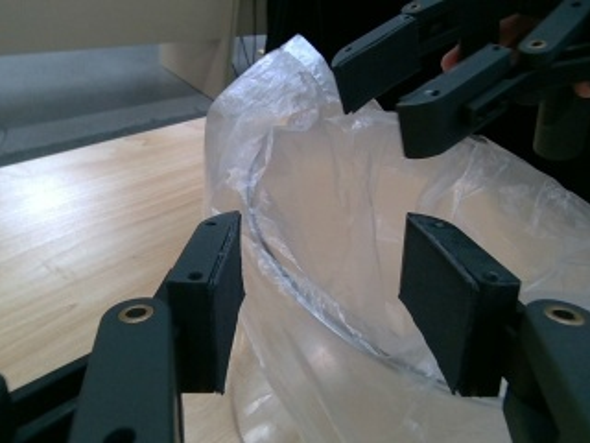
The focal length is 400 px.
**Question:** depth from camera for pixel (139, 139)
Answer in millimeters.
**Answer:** Estimated at 451mm.

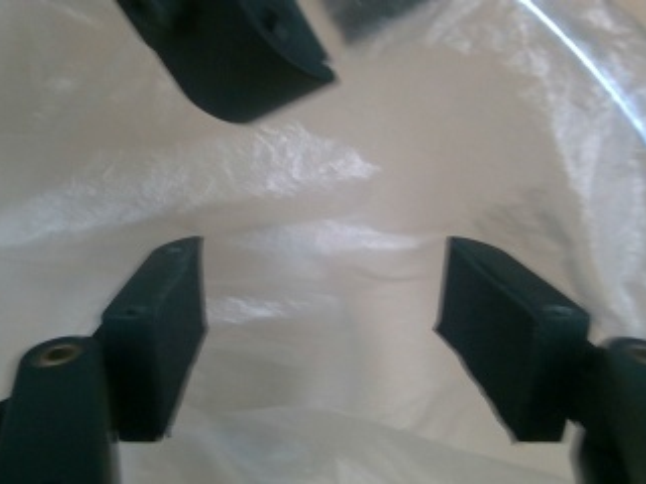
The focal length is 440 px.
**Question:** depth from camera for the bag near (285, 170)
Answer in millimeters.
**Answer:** Estimated at 222mm.

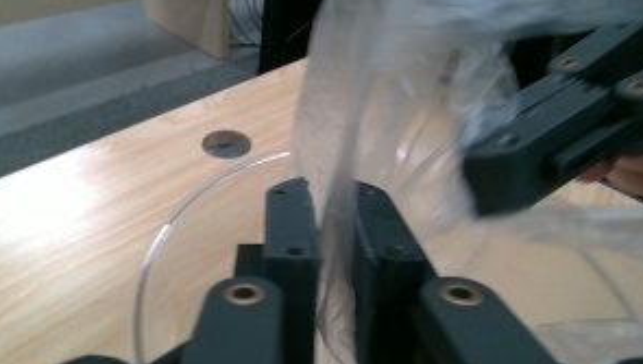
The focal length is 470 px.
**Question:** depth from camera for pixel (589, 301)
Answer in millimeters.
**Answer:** Estimated at 376mm.

